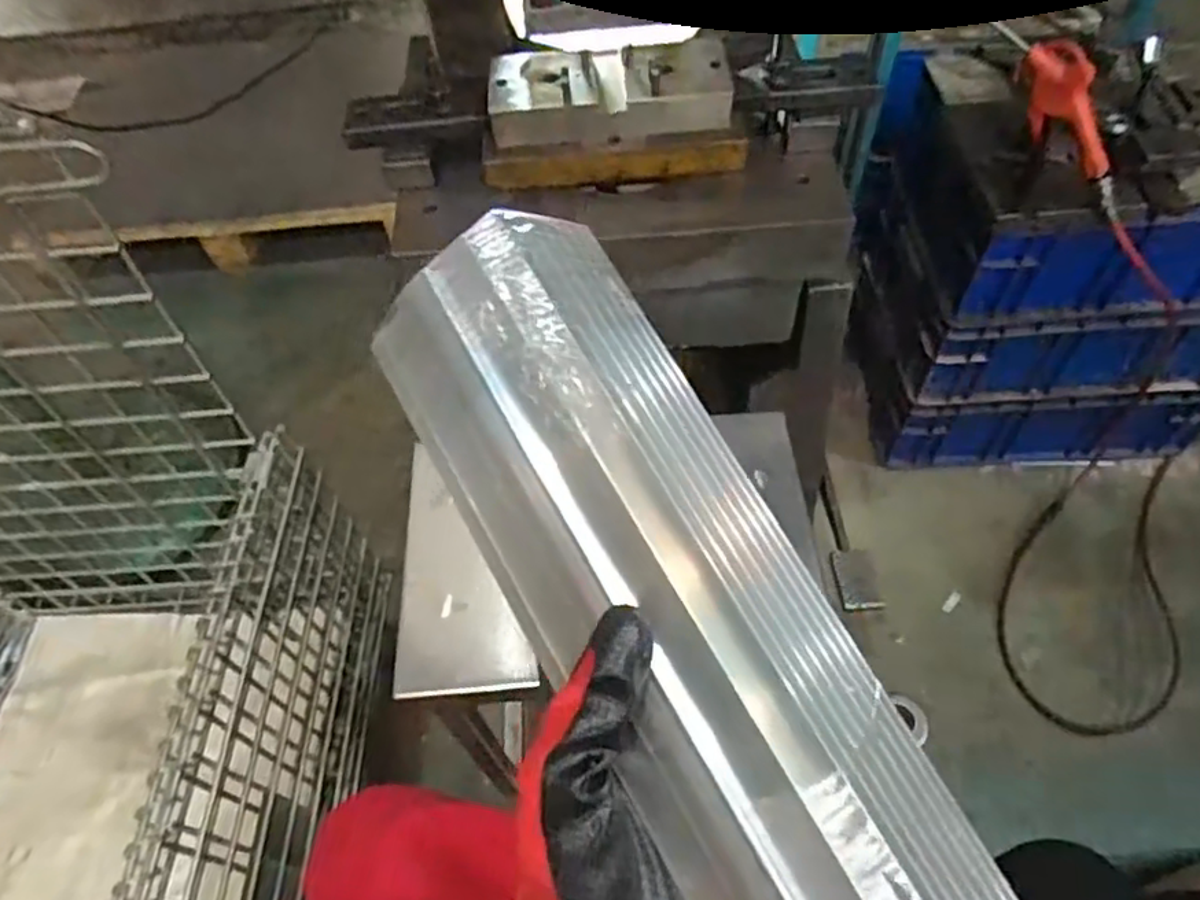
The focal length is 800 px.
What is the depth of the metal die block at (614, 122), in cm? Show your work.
Edges: (482, 160), (748, 139)
Physical size ≈ 20.8 cm
Size in the image = sqrt((748 - 482)^2 + (160 - 139)^2) = 267 px
Distance from the camera = focal length * physical size / size in the image = 800 * 20.8 / 267 = 62.3 cm
